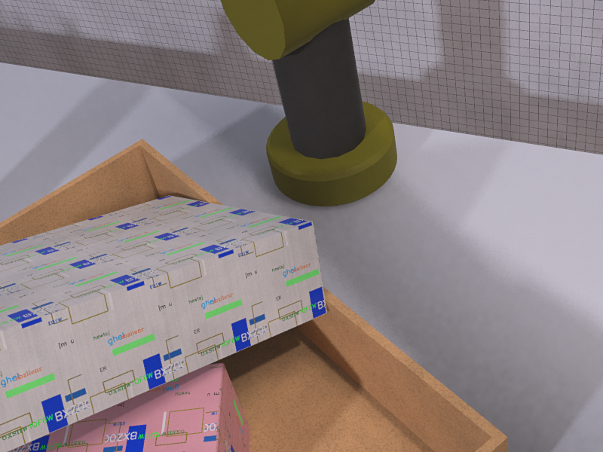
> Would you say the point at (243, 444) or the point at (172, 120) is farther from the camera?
The point at (172, 120)
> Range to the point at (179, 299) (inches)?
18.4 in
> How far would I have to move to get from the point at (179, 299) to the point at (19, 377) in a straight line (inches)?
3.6 in
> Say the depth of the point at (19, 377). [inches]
16.5 in
